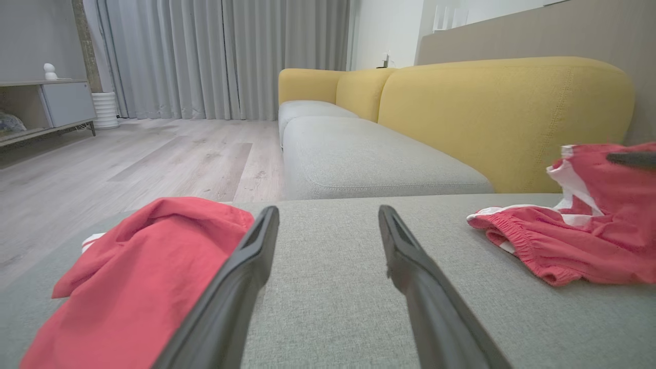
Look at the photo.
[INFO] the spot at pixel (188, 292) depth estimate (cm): 18.8
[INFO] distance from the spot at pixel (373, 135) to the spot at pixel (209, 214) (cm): 88.5
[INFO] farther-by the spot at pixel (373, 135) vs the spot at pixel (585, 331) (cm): 82.3
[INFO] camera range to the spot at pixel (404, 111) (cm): 131.9
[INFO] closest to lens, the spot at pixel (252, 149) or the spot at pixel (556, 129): spot at pixel (556, 129)
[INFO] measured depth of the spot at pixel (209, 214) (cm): 24.2
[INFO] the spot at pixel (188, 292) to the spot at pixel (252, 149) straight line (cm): 204.1
